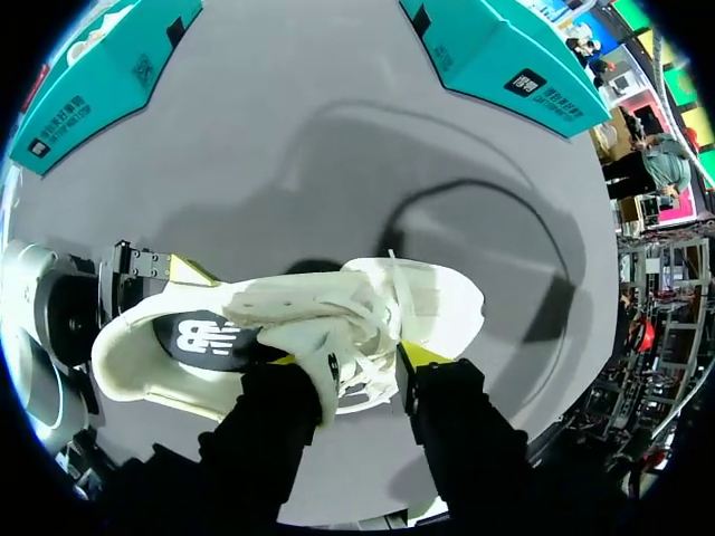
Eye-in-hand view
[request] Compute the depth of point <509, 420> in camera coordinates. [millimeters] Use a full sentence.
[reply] Along the camera's viewing axis, point <509, 420> is 244 mm out.
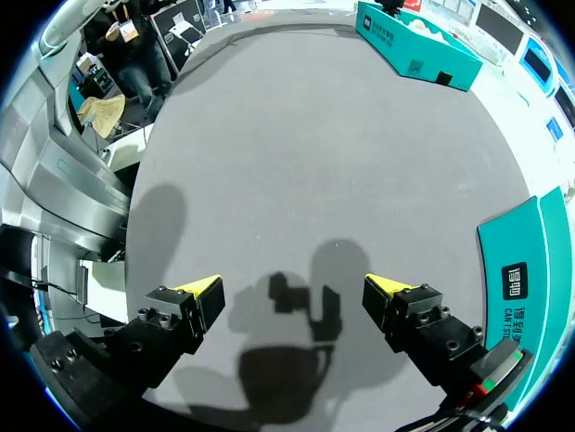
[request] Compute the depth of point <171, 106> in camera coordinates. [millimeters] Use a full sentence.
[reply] Along the camera's viewing axis, point <171, 106> is 368 mm out.
